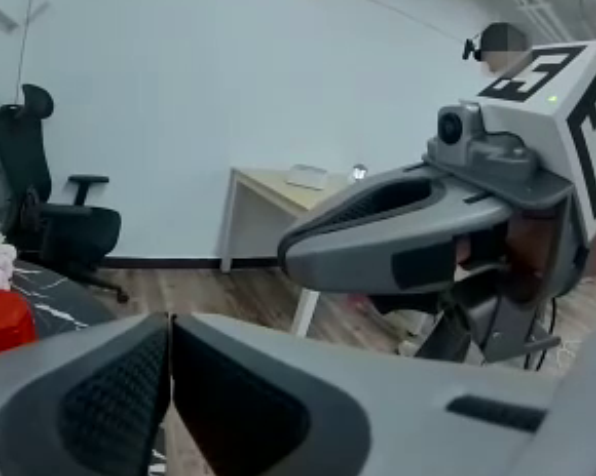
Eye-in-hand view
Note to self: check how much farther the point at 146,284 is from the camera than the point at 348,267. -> 1.65 meters
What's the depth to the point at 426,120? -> 2.80 meters
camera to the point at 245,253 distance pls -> 2.29 meters
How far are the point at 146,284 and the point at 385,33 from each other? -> 2.55 meters
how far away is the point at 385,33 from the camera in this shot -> 2.25 meters
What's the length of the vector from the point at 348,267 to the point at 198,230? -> 2.00 meters
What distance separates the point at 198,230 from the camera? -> 2.02 meters
